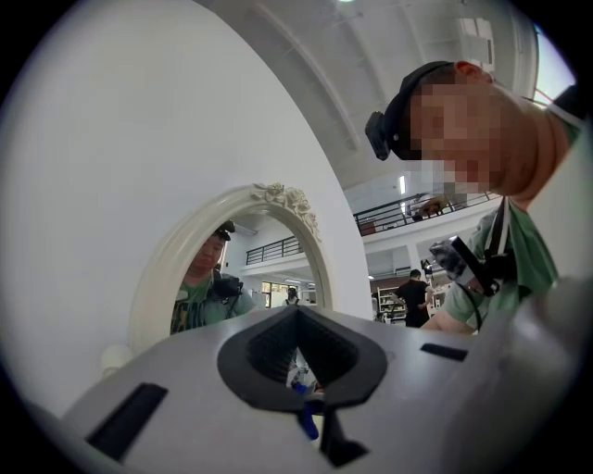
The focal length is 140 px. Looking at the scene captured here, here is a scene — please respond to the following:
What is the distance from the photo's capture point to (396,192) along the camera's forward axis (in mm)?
4119

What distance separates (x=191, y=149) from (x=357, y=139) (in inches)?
195.67

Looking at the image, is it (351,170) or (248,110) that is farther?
(351,170)

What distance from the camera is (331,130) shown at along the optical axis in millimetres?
3631

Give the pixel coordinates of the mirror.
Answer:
[249,269]

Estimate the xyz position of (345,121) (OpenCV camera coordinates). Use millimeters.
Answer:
(1406, -3405, 3324)

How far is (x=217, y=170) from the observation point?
23.3 cm

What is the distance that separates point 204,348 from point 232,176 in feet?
0.960

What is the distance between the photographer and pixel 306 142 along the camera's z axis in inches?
34.73

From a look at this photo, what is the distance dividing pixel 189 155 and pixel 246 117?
0.303 metres

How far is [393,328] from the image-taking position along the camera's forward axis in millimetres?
62

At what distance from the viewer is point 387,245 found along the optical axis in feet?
10.569

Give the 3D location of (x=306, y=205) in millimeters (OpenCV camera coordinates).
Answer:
(27, -95, 424)

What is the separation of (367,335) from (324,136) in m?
5.001

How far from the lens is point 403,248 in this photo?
10.126ft

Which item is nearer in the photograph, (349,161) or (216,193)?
(216,193)

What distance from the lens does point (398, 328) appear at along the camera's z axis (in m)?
0.060

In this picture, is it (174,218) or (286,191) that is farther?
(286,191)
